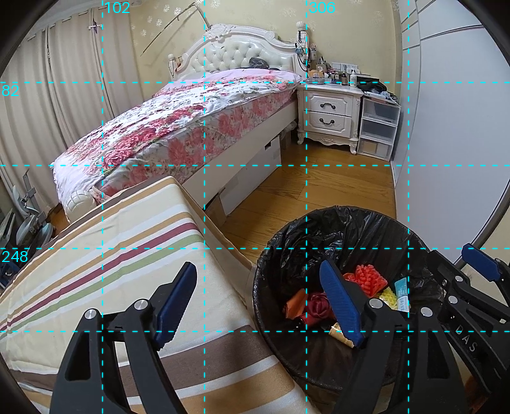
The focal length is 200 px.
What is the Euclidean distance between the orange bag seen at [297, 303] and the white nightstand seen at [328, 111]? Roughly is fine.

roughly 1.52 m

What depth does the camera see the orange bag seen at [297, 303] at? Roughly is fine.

It's 0.27 m away.

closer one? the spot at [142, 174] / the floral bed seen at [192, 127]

the spot at [142, 174]

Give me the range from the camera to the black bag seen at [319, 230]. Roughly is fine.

Its depth is about 0.30 m.

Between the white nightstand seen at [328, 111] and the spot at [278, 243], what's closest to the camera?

The spot at [278, 243] is closer.

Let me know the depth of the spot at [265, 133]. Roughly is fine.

The camera is 1.15 m from the spot at [265, 133].

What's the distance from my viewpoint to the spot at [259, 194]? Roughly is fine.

About 1.23 m.

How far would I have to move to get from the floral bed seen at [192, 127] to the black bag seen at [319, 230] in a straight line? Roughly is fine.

My estimate is 0.59 m.

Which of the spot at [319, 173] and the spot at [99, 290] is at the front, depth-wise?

The spot at [99, 290] is closer to the camera.

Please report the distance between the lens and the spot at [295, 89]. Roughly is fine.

Approximately 1.28 m.

